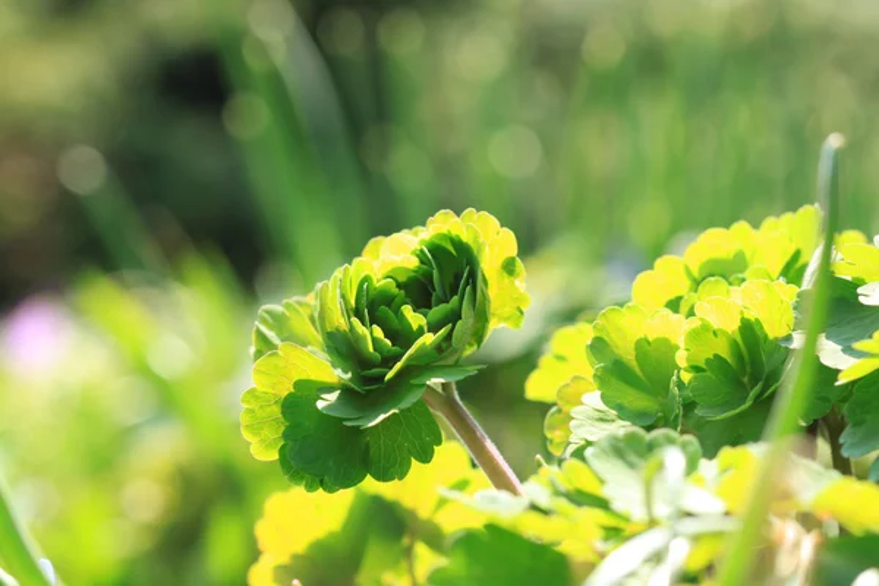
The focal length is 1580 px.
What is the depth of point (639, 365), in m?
0.244
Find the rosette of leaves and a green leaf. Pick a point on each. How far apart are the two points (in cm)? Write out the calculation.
Rosette of leaves: at (377, 350), depth ≈ 24.1 cm
Green leaf: at (737, 347), depth ≈ 23.7 cm
Offset in the image plane ≈ 5.4 cm
Depth offset = 24.1 - 23.7 = 0.4 cm
Straight-line distance = √(offset in the image plane² + depth offset²) = √(5.4² + 0.4²) = 5.4 cm
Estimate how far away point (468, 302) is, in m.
0.237
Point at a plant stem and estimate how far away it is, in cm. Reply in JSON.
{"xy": [472, 437], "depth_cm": 24.7}
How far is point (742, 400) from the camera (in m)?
0.235
